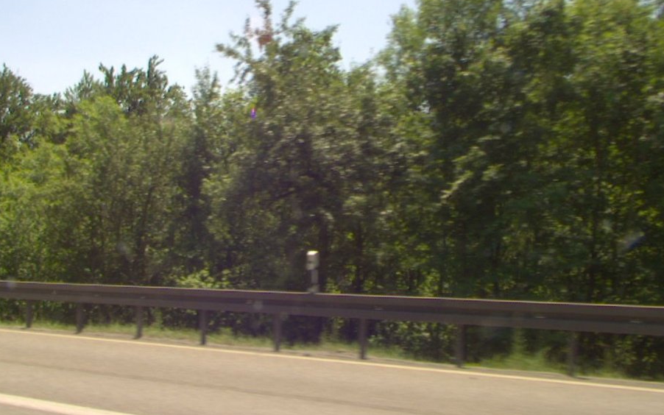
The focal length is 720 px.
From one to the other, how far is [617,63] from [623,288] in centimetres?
557

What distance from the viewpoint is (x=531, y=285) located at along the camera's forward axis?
50.2ft

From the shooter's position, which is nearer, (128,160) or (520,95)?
(520,95)

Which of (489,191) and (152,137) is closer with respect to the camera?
(489,191)

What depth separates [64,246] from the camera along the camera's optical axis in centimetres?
2463

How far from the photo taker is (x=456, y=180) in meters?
17.1

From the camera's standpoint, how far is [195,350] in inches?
387

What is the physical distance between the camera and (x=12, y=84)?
54.8 m

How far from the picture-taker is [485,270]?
1728 centimetres

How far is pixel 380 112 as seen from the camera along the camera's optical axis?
16.0m

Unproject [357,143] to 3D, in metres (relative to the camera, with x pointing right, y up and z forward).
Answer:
(0.49, 1.30, 15.61)

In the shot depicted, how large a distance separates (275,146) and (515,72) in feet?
19.1

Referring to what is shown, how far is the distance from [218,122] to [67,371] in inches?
579

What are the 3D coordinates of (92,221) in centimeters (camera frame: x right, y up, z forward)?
(-759, -43, 2207)

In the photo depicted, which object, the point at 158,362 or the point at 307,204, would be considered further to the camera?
the point at 307,204

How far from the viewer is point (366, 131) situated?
16228 millimetres

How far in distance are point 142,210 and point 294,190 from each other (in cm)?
507

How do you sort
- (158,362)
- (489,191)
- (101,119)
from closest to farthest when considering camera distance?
(158,362)
(489,191)
(101,119)

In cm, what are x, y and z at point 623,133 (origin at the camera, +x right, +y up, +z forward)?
(746, 182, 2010)

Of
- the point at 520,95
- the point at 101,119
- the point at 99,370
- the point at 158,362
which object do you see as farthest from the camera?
the point at 101,119

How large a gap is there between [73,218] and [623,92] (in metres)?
17.1

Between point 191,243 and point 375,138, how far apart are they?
25.6 feet

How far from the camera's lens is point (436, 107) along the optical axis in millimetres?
16578
